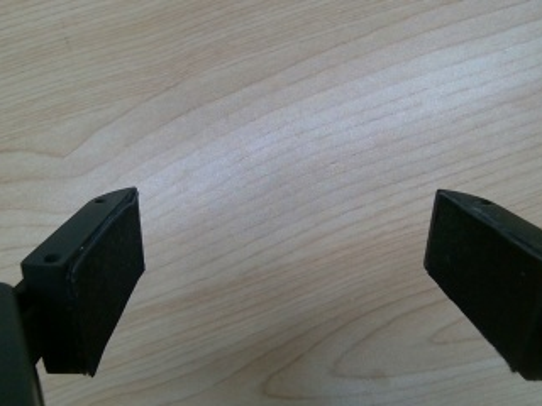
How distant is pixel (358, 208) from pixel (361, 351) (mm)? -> 56 mm
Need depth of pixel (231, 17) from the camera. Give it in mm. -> 162 mm
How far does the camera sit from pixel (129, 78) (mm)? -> 161 mm
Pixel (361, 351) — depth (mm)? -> 146 mm
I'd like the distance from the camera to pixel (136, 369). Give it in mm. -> 148 mm
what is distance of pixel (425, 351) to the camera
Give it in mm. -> 145 mm
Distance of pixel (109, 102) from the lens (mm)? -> 160 mm
